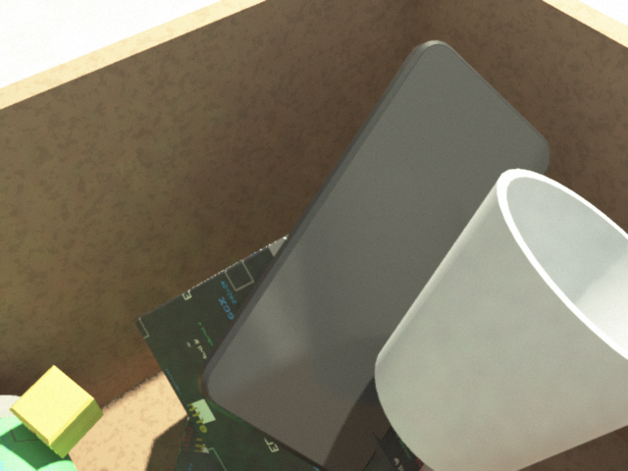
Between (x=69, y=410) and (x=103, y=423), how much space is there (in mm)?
121

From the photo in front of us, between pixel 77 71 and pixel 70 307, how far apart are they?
12.7 cm

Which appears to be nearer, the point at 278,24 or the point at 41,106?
the point at 41,106

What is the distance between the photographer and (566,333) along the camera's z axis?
0.165 metres

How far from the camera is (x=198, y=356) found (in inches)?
11.37

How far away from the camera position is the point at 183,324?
0.942ft

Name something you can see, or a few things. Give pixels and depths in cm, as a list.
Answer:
- cube (57, 411): 28.4 cm

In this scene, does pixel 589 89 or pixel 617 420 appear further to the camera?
pixel 589 89

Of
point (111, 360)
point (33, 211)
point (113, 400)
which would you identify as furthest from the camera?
point (113, 400)

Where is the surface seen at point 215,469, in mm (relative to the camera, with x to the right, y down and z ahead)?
(-45, 106, 306)

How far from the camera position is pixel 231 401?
22.8 cm

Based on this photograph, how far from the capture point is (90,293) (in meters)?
0.337

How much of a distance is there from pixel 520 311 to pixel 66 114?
188 millimetres

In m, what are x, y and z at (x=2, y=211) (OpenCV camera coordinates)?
(-0.126, -0.010, 0.274)

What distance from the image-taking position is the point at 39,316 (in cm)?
32.5

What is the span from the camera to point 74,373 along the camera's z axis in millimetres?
369

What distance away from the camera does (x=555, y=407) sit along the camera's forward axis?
0.582ft

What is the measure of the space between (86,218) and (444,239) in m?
0.160
